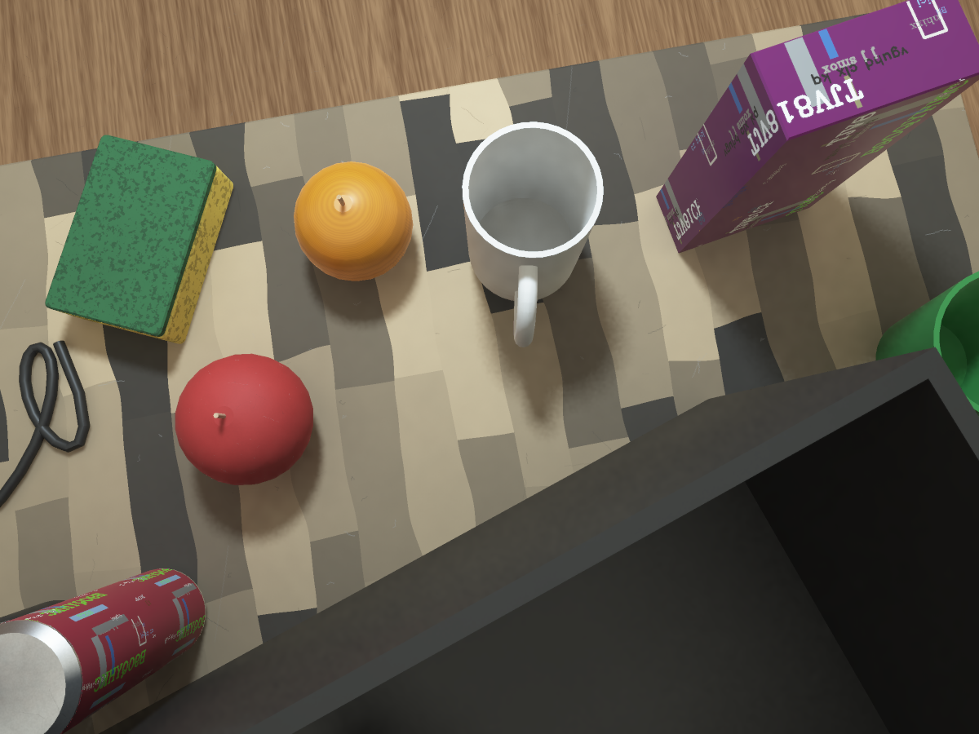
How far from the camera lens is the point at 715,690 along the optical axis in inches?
16.00

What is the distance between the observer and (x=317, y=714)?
199mm

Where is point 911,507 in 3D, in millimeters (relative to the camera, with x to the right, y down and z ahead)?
(156, 52, 256)

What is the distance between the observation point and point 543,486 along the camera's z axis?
0.42 m

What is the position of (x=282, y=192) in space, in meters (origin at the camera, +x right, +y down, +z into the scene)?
(-0.133, -0.112, 0.445)

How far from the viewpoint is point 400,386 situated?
430 millimetres

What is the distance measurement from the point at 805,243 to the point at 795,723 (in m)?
0.29

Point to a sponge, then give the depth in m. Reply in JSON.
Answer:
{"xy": [141, 240], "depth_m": 0.406}

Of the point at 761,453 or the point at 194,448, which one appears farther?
the point at 194,448

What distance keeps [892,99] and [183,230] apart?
1.201 ft

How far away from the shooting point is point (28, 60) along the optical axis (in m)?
1.10

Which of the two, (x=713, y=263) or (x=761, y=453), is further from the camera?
(x=713, y=263)

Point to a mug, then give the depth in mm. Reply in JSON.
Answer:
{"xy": [530, 212], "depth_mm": 439}

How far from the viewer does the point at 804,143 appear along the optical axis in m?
0.29

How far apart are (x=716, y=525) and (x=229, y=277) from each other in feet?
1.11

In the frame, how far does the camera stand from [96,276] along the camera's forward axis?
403mm

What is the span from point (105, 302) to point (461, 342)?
8.21 inches

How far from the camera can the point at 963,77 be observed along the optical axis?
281 millimetres
